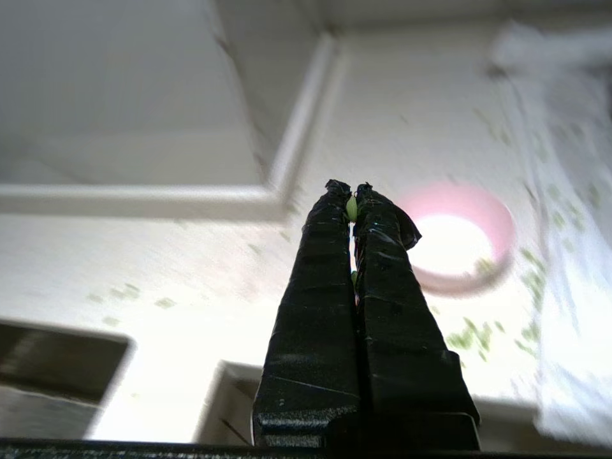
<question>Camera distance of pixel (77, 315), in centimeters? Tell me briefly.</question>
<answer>Close to 47.1 centimeters.</answer>
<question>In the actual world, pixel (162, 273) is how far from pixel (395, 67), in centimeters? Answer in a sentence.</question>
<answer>The distance is about 51.3 centimeters.</answer>
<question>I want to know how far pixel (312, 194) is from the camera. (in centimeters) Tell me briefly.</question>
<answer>Estimated at 52.7 centimeters.</answer>
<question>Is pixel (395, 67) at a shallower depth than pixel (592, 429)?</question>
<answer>no</answer>
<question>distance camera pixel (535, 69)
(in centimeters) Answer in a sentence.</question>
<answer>The camera is 60.9 centimeters from pixel (535, 69).</answer>
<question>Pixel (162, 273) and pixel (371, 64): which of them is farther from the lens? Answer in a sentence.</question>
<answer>Pixel (371, 64) is further away.</answer>
